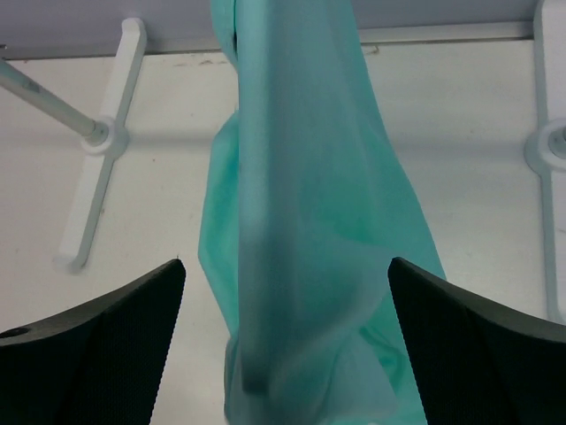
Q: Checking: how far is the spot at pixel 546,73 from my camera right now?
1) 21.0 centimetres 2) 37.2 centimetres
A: 2
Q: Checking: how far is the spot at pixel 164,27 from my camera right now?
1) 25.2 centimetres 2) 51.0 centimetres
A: 2
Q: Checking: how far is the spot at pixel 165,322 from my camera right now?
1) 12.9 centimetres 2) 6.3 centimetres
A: 1
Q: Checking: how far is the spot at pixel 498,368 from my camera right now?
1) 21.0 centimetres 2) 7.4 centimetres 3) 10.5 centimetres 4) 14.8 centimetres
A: 2
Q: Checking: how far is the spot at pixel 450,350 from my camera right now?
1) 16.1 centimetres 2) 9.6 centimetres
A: 2
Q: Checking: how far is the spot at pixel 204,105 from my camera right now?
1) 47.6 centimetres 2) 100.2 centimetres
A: 1
